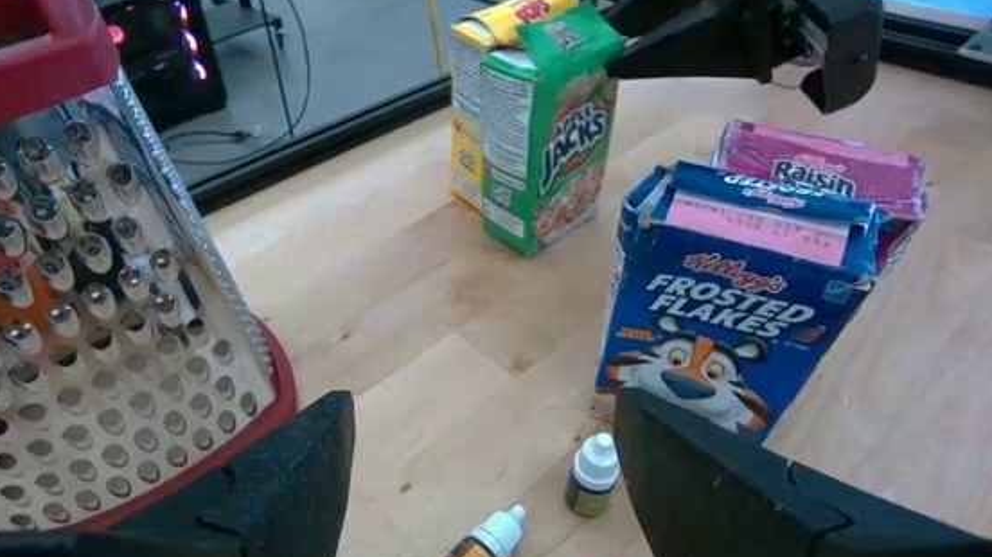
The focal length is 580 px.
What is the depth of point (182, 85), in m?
2.447
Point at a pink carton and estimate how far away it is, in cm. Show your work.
Location: (843, 167)
Opposite edges: (752, 122), (918, 223)
Apparent size = sqrt((918 - 752)^2 + (223 - 122)^2) = 194 px
Physical size ≈ 6.9 cm
Depth = focal length * physical size / apparent size = 580 * 6.9 / 194 = 20.6 cm
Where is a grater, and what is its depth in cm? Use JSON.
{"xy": [69, 362], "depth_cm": 20.8}
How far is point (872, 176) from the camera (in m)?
0.210
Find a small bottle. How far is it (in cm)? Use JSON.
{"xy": [480, 554], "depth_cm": 22.4}
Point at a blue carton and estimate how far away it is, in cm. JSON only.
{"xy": [743, 250], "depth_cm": 18.9}
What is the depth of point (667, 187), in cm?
20.5
